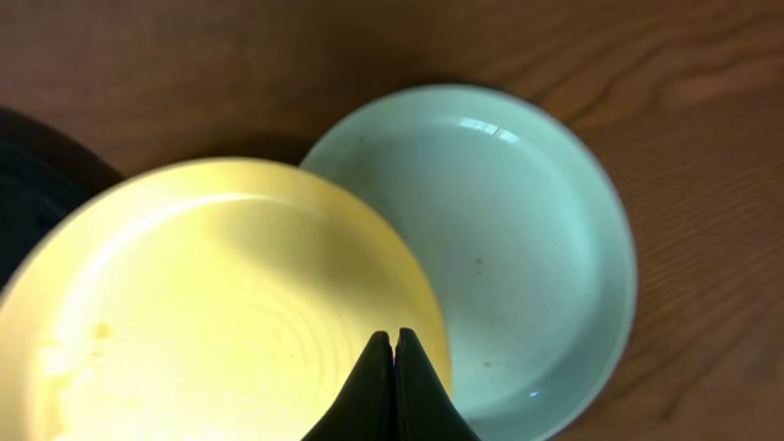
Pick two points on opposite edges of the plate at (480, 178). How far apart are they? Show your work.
Actual size ≈ 18.3 cm
Opposite edges: (403, 92), (597, 394)
Size in pixels = √((597 - 403)² + (394 - 92)²) = 359 px
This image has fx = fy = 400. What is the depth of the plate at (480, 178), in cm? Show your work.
Depth = focal length · actual size / size in pixels = 400 · 18.3 / 359 = 20.4 cm
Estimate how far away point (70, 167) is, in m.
0.199
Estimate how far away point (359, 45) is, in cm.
23.2
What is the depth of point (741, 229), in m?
0.246
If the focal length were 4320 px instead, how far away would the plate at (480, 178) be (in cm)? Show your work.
Depth = focal length · actual size / size in pixels = 4320 · 18.3 / 359 = 220.2 cm
